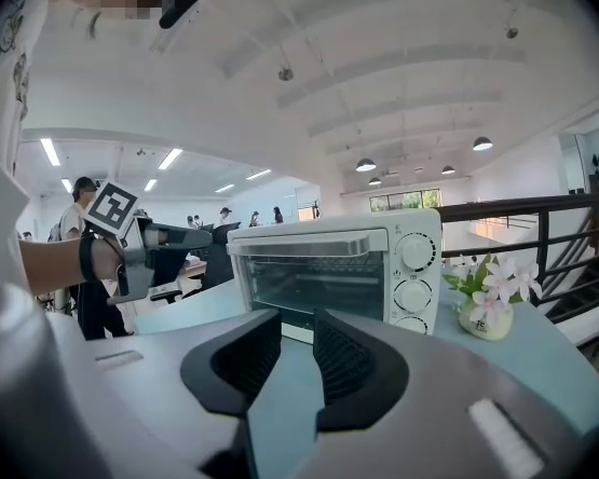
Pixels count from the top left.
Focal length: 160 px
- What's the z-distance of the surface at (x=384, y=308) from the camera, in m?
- About 0.230 m from the camera.
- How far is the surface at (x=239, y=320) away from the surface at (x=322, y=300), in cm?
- I get 25.4 cm.
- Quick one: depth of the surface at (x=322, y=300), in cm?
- Close to 31.1 cm.
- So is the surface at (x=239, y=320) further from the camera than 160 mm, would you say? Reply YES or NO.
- NO
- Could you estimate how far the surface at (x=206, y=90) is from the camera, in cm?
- 169.7 cm or so.
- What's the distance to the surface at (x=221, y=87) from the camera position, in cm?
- Somewhere near 186.3 cm.
